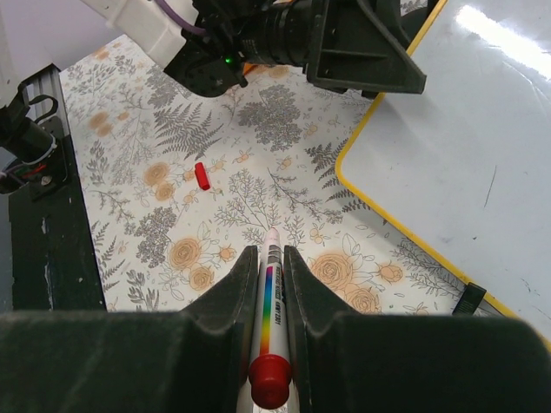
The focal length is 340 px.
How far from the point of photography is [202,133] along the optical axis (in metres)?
0.50

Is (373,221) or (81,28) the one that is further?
(81,28)

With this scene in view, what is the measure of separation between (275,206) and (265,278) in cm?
27.3

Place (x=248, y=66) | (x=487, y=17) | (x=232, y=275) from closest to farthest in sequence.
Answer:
(x=232, y=275) < (x=487, y=17) < (x=248, y=66)

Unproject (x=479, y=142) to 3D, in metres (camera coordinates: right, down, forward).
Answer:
(0.161, -0.050, 0.268)

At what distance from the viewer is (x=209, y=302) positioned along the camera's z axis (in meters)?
0.09

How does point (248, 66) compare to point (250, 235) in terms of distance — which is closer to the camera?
point (250, 235)

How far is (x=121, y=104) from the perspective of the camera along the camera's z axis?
606mm

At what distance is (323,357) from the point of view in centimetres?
4.7

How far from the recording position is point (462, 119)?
27.2 cm

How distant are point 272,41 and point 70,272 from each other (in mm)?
373

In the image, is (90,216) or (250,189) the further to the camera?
(90,216)

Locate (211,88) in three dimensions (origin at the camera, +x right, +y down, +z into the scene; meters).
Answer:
(-0.071, -0.130, 0.377)

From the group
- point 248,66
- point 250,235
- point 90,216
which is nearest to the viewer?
point 250,235

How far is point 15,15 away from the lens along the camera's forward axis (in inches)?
26.82

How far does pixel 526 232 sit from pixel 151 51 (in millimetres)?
375

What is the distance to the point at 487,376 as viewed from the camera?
31 millimetres

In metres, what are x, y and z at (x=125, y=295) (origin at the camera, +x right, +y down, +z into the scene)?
(-0.173, 0.103, 0.390)

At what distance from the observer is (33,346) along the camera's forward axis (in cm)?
3.3

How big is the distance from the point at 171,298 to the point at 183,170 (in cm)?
18.0

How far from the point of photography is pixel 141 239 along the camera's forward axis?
1.401 feet

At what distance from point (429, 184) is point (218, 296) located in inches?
9.78

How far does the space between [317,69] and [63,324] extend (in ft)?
0.86
